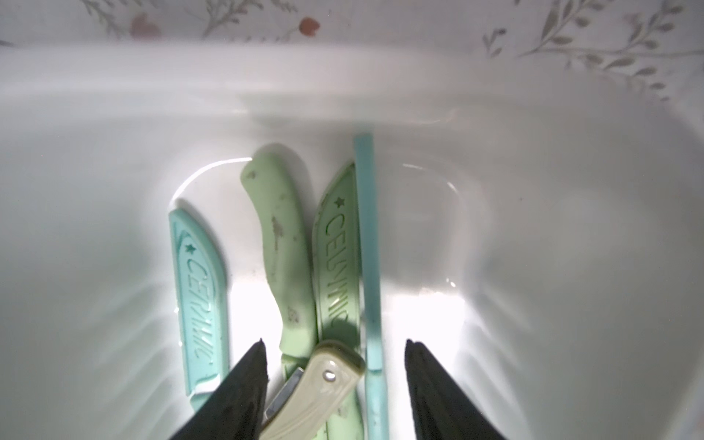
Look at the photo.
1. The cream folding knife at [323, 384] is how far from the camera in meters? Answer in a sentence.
The cream folding knife at [323, 384] appears at a camera distance of 0.105 metres.
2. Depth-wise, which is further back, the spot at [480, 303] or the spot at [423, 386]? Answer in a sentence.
Of the spot at [480, 303] and the spot at [423, 386], the one sitting further away is the spot at [480, 303].
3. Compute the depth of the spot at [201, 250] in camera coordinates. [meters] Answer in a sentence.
Measured from the camera, the spot at [201, 250] is 0.100 metres away.
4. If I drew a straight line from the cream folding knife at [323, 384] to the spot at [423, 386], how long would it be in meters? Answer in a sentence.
The spot at [423, 386] lies at a distance from the cream folding knife at [323, 384] of about 0.045 metres.
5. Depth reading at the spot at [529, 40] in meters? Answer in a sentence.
The spot at [529, 40] lies at roughly 0.090 metres from the camera.
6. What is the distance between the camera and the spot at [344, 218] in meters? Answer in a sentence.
From the lens, the spot at [344, 218] is about 0.095 metres away.
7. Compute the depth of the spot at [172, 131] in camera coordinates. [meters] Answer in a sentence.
The estimated depth of the spot at [172, 131] from the camera is 0.091 metres.
